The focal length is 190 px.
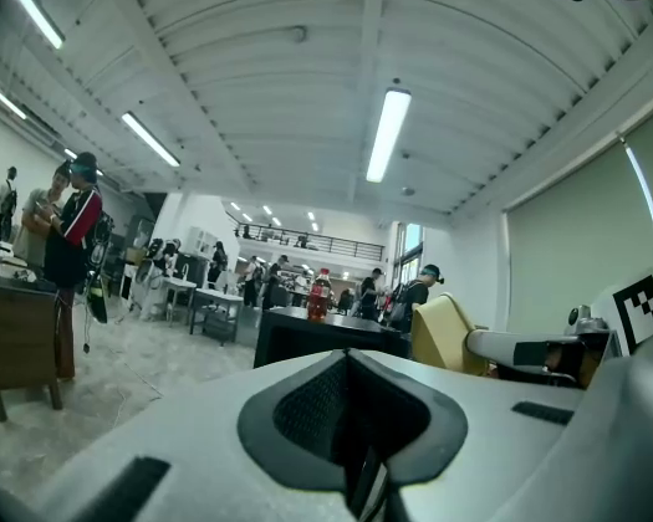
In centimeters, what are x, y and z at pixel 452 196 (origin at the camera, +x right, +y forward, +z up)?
(197.5, 251.9, 101.4)

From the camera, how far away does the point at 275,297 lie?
373.0 cm

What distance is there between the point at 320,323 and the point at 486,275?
8.404 ft

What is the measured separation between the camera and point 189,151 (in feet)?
7.936

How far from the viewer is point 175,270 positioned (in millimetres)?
3300

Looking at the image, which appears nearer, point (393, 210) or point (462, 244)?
point (462, 244)

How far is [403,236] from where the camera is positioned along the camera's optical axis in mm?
4568

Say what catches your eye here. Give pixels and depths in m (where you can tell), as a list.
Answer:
- fridge (309, 338)
- container (439, 334)
- red-capped bottle (320, 295): 0.569 m

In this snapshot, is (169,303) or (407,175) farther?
(169,303)

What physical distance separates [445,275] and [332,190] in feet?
8.118

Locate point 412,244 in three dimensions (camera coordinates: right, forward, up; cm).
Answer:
(209.0, 430.0, 40.7)

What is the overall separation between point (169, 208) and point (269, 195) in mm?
2673

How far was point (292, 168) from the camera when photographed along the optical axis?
2665mm

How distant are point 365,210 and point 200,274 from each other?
3516 mm

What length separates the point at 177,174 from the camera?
3162 mm

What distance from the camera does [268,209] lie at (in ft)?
15.596

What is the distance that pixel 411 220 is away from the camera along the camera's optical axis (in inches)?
118.96

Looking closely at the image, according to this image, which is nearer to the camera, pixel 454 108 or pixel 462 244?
pixel 454 108
